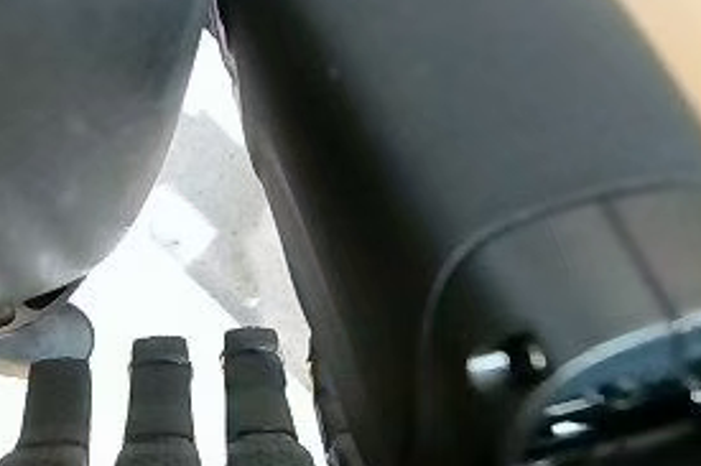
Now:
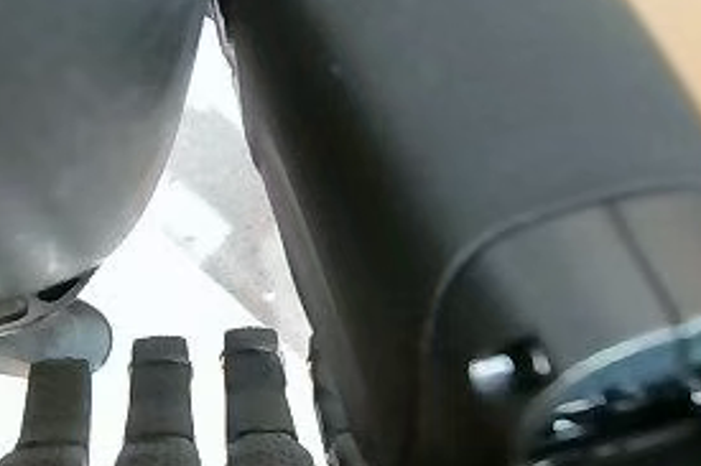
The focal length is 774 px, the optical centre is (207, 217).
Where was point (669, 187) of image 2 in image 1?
on the gripper
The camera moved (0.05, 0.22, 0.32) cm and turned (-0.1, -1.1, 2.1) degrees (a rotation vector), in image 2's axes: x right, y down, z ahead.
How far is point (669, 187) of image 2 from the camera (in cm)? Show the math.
Match in image 1: it moves with the camera, so can't triangulate
Depth ≈ 4.5 cm
